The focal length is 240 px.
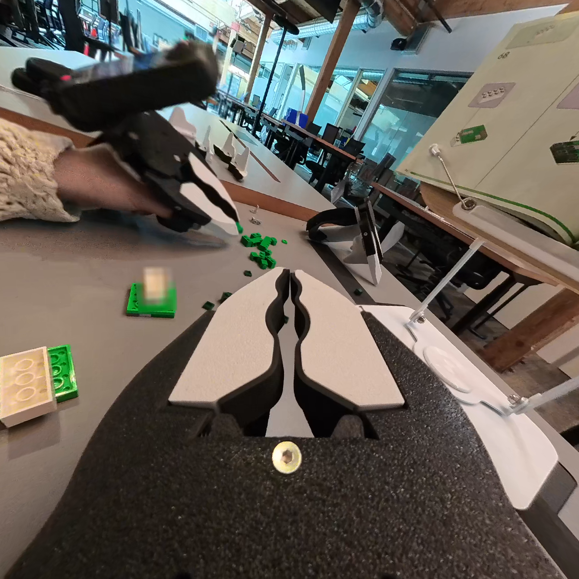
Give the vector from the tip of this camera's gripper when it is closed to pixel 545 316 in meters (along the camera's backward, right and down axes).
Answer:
(-1.553, 1.789, 0.198)

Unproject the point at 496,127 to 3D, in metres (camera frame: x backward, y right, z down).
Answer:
(-0.239, 0.204, -0.160)

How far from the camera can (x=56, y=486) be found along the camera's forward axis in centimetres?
10.3

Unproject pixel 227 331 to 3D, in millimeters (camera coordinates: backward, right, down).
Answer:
(-85, -22, 15)

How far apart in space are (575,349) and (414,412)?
12.348 ft

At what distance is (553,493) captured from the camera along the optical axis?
218 millimetres

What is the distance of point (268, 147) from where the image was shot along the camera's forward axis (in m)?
4.624

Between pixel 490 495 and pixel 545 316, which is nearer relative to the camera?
pixel 490 495

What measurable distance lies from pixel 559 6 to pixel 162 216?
5090 millimetres

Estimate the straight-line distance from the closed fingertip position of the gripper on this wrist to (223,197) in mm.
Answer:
195

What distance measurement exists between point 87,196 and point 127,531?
0.261m

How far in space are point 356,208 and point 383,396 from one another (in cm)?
39.9

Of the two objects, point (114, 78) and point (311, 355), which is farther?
point (114, 78)

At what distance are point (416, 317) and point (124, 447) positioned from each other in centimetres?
35.1

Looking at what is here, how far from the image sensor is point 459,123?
26.9cm

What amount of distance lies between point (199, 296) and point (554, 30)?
16.39 inches

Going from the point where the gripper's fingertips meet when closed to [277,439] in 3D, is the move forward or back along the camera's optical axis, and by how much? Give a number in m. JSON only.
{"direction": "back", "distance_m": 0.091}

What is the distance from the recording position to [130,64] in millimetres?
167

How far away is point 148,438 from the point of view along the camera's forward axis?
0.056 m

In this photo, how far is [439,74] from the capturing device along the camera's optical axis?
12.926ft

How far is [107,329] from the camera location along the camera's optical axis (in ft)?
0.545

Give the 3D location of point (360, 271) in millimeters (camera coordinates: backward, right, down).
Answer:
(-452, 133, -33)

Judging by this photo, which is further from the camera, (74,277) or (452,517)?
(74,277)

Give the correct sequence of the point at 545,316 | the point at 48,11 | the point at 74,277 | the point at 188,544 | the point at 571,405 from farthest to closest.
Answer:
the point at 48,11 → the point at 571,405 → the point at 545,316 → the point at 74,277 → the point at 188,544

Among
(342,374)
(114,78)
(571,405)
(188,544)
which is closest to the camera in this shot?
(188,544)

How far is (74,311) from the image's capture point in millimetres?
166

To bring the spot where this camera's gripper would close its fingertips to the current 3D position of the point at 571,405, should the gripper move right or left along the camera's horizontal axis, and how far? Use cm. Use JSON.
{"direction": "right", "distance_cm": 230.1}
